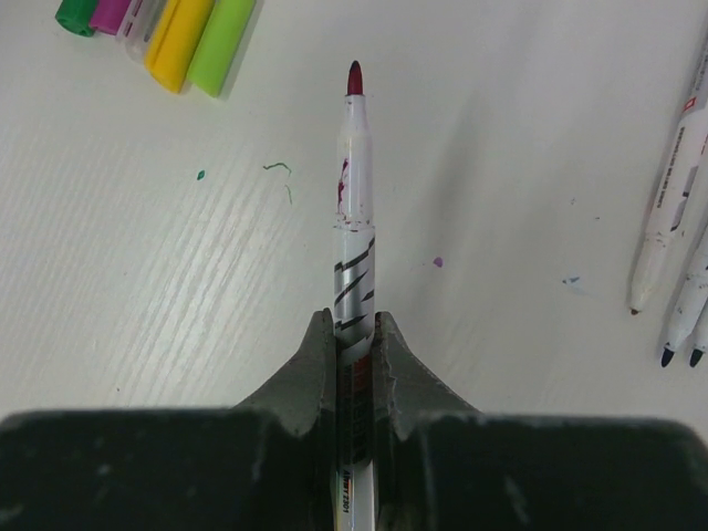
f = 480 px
**Camera-to-pixel (664, 195) range (millimetres)? A rough figure will do. Say it as you would aloud.**
one hundred seventy-four millimetres

**need distance pixel (614, 488) to pixel (693, 308)
Answer in millimetres. A rough figure will do. Say it as you would aloud.**
one hundred eighty millimetres

**Say the depth of pixel (649, 178). Answer in millimetres. A rough figure will do. Say it as you would aloud.**
one hundred eighty millimetres

**What is the depth value of pixel (160, 50) (millimetres)? A rough figure will do. Say it as you would aloud.**
one hundred seventy-seven millimetres

**Find the real distance, not the image one, between pixel (356, 180) and pixel (127, 300). Answer in millimetres. A rough figure will do. Say it as you would aloud.**
one hundred thirty-one millimetres

**checking depth order, pixel (127, 300) or pixel (614, 488) nearer the camera?**
pixel (614, 488)

